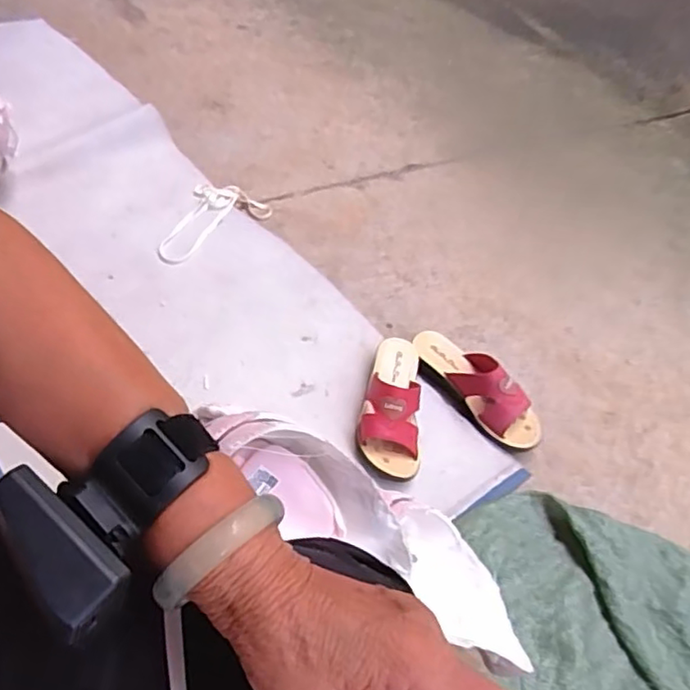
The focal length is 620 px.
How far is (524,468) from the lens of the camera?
932mm

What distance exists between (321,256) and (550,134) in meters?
0.759

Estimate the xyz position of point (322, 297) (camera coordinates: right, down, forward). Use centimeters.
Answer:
(-4.7, -8.1, 105.8)

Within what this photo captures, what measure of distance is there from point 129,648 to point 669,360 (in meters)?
1.060

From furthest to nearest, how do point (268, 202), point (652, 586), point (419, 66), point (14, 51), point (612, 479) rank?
point (419, 66) > point (14, 51) > point (268, 202) > point (612, 479) > point (652, 586)

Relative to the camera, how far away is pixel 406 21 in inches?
67.16

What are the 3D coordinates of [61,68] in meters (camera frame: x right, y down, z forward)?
(-0.664, -0.646, 1.362)

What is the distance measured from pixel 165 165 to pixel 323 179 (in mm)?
320

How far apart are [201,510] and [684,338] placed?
44.35 inches

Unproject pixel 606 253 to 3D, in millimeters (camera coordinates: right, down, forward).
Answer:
(486, -175, 1304)

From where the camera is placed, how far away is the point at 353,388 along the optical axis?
947mm

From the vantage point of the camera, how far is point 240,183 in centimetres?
119.8

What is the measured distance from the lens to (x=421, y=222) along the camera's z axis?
1245 mm

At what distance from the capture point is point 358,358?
0.979m

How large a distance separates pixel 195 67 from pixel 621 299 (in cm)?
104.2

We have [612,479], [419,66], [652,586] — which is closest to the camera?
[652,586]

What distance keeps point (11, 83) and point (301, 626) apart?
147.5 centimetres

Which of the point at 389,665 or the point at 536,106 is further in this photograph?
the point at 536,106

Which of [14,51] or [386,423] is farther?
[14,51]

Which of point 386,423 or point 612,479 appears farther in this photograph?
point 612,479

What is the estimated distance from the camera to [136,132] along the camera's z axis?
4.044 feet

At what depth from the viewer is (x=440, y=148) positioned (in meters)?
1.422

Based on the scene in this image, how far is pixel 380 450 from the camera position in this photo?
866 mm
